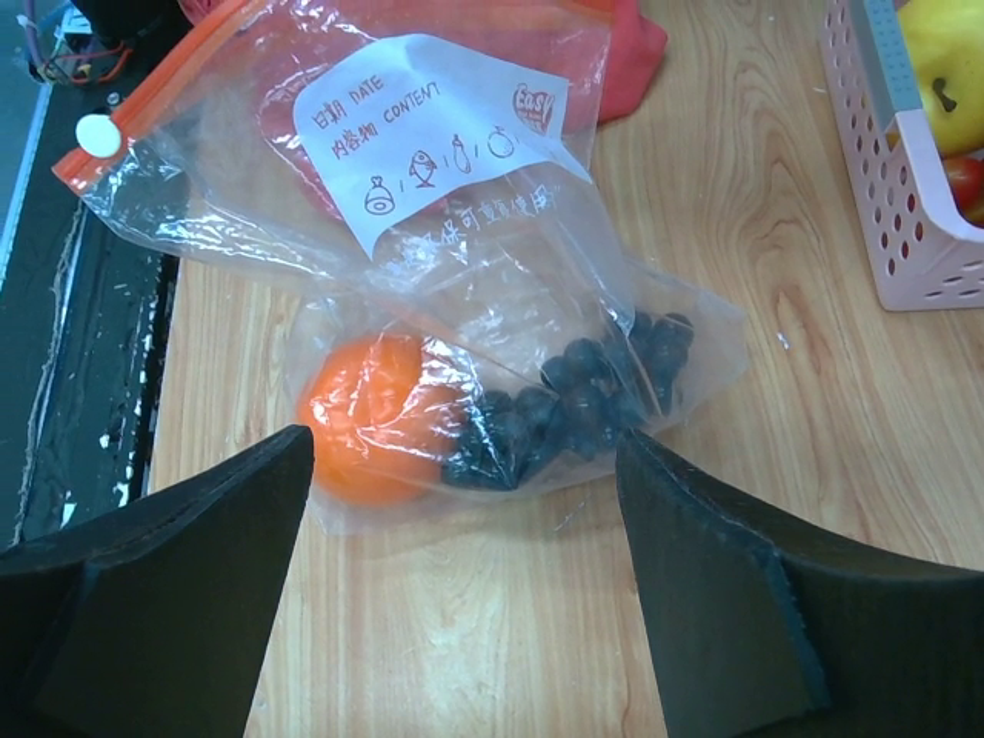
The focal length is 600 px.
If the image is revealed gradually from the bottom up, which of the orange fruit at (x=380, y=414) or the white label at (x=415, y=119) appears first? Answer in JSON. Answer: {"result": "the orange fruit"}
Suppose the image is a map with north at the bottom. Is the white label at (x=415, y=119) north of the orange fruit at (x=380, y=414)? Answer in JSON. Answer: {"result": "no"}
